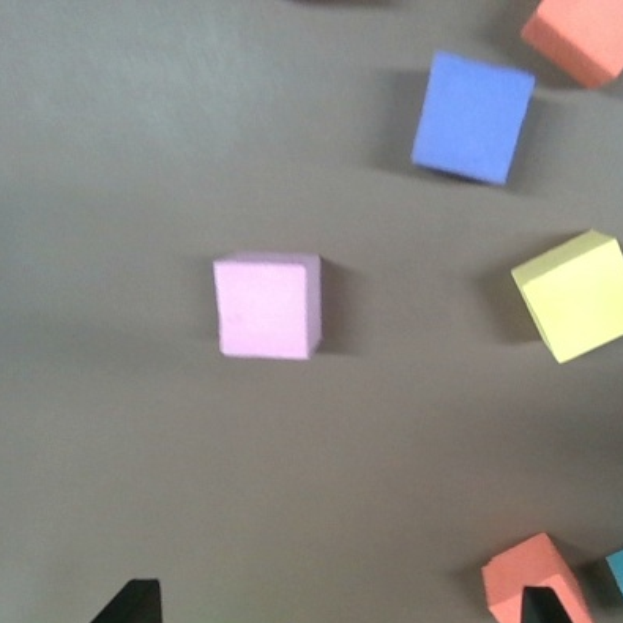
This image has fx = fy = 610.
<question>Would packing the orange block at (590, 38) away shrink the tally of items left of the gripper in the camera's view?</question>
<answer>no</answer>
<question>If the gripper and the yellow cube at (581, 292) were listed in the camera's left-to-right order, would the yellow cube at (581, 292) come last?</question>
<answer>yes</answer>
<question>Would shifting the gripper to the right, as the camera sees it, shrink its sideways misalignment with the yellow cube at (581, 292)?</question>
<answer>yes</answer>
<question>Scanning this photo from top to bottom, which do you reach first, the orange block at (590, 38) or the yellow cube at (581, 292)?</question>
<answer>the orange block</answer>
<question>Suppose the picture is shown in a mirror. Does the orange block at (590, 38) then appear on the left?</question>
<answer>yes</answer>
